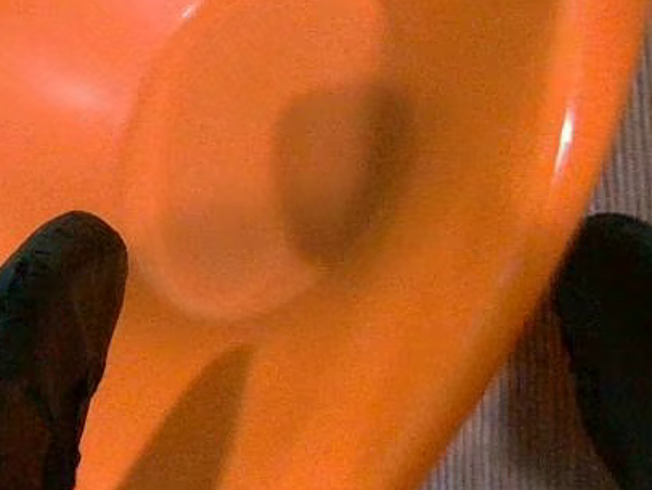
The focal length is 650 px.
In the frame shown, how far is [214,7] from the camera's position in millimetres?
165

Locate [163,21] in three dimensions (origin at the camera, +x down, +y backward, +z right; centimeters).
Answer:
(-6.2, -17.3, -4.5)

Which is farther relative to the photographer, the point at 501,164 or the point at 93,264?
the point at 93,264

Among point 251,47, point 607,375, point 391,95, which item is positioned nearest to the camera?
point 607,375

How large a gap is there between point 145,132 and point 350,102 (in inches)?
2.69

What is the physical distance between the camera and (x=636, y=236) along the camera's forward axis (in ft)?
0.266

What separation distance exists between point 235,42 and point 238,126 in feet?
0.076

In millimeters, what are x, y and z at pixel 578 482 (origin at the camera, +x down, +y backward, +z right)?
(31, -91, 34)

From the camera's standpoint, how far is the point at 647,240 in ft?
0.262

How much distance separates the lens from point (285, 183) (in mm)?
139

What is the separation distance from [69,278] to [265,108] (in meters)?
0.079

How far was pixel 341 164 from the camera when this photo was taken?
0.130m

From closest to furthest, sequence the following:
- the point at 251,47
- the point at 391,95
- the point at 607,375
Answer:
the point at 607,375
the point at 391,95
the point at 251,47

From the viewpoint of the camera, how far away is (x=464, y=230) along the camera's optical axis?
0.065 meters

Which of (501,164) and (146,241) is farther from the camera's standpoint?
(146,241)

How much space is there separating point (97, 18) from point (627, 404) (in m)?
0.157

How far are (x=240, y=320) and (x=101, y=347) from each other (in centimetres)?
4.9

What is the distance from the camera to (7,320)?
68 mm

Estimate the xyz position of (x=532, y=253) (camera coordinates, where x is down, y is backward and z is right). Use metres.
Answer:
(0.001, -0.060, 0.019)

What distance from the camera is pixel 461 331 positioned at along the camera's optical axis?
6.3 cm

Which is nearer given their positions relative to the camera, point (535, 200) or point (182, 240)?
point (535, 200)

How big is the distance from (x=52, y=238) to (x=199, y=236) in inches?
2.73

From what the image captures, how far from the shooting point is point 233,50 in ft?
0.516
